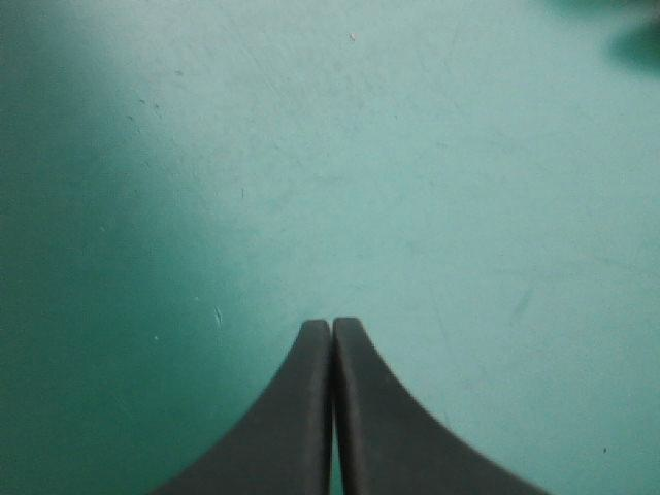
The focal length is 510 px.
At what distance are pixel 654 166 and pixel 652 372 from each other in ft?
0.363

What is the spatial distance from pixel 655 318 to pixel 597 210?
0.057 meters

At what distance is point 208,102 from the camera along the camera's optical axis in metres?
0.302

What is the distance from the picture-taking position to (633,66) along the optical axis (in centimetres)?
30.4

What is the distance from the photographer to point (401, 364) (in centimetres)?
23.0

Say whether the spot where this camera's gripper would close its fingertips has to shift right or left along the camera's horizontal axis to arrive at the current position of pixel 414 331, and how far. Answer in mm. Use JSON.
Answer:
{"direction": "right", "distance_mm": 39}

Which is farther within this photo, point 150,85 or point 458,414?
point 150,85

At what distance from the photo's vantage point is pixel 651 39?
1.024 feet

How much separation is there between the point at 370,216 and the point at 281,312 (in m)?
0.068

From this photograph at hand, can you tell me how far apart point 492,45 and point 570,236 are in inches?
5.17

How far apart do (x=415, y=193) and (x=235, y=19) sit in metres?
0.170

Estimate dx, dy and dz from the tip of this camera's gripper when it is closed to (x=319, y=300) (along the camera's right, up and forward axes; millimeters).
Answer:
(-5, -6, 125)

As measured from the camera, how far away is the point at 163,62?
318 mm

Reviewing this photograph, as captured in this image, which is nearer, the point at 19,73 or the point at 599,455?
the point at 599,455

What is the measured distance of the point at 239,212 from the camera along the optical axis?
0.267 metres

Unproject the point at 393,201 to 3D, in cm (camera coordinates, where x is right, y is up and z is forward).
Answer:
(3.5, 1.1, 26.8)

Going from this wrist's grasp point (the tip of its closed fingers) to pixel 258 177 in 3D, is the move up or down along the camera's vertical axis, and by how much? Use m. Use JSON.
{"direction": "up", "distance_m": 0.056}

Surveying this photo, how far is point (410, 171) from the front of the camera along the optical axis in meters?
0.276

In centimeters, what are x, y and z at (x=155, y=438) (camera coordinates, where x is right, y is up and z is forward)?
(-7.2, -9.2, 21.8)

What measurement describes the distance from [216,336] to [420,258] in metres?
0.105

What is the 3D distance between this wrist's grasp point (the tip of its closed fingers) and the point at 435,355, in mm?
124

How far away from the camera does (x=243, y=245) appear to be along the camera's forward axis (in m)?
0.259

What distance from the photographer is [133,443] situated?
21.7 centimetres

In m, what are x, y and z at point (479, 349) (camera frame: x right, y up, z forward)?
(0.069, -0.057, 0.232)
